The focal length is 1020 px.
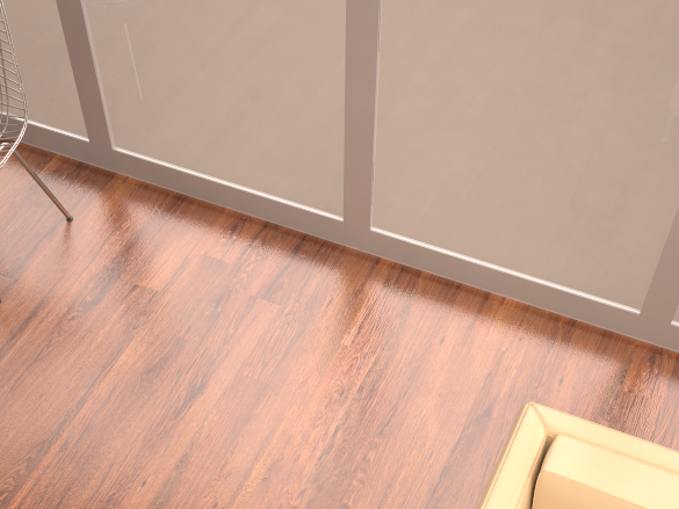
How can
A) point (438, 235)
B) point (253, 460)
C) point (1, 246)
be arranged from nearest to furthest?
point (253, 460) < point (438, 235) < point (1, 246)

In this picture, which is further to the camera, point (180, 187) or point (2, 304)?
point (180, 187)

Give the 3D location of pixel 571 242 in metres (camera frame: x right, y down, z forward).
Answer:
(0.71, -0.03, 3.20)

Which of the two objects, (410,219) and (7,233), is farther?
(7,233)

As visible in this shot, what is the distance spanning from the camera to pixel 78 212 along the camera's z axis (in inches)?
148

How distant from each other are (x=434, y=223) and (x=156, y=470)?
120 centimetres

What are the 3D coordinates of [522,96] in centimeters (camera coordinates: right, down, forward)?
(50, -43, 294)

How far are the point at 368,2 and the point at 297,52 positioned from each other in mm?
316

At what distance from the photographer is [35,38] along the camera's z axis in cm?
362

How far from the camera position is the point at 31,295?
3471 mm

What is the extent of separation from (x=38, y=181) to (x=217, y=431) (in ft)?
3.74

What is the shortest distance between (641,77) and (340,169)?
1028 mm

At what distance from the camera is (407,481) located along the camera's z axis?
9.67 feet

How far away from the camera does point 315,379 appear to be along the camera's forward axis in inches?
127

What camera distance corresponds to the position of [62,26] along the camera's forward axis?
3508 mm

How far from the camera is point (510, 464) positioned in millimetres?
2057

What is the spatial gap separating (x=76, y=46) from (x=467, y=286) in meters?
1.54

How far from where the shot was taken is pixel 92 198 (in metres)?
3.81

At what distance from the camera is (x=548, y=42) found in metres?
2.80

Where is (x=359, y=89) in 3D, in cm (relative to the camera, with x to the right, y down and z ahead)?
(6, -48, 315)

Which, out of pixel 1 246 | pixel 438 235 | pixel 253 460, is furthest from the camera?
pixel 1 246

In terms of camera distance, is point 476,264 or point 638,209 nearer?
point 638,209

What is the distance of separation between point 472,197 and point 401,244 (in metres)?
0.36
